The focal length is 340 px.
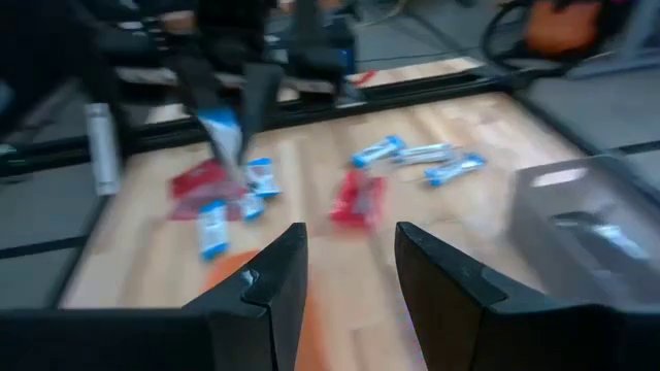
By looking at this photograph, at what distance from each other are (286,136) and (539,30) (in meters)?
2.75

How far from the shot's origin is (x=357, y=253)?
40.5cm

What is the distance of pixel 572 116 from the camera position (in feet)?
6.62

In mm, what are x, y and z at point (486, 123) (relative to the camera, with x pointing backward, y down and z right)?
(-591, -107, 279)

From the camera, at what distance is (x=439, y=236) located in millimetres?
411

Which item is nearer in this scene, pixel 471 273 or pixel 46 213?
pixel 471 273

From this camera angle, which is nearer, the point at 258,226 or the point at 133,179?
the point at 258,226

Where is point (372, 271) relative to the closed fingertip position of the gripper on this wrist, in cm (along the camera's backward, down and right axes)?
(-27.4, 8.2, 4.0)

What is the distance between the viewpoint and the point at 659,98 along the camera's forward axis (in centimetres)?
208.1

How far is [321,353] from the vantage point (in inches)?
12.48

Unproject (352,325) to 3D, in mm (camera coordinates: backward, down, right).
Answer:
(-338, 143, 24)

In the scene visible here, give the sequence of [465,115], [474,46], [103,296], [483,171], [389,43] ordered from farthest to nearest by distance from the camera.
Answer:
[389,43], [474,46], [465,115], [483,171], [103,296]

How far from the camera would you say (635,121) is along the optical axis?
1929 mm

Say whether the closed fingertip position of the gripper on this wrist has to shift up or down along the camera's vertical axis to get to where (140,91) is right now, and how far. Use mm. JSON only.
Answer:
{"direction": "up", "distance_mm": 95}

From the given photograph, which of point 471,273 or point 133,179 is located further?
point 133,179

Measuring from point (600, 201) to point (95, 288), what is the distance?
61.6 cm

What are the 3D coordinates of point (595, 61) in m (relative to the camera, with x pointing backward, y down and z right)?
(-2.419, -0.893, 1.949)

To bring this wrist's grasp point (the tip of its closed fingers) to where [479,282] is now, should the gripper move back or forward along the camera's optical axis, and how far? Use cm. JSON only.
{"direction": "back", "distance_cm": 4.2}

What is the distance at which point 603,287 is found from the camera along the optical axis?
261 mm

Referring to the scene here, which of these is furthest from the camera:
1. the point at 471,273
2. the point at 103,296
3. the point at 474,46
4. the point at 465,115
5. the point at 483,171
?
the point at 474,46

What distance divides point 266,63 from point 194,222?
0.955 feet

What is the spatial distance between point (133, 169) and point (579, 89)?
2.72 metres

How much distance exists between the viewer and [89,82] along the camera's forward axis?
1.741 feet

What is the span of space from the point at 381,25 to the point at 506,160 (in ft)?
11.38

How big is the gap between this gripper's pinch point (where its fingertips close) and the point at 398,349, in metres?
0.26

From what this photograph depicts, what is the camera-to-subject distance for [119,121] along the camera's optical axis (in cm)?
57.9

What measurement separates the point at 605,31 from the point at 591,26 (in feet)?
0.51
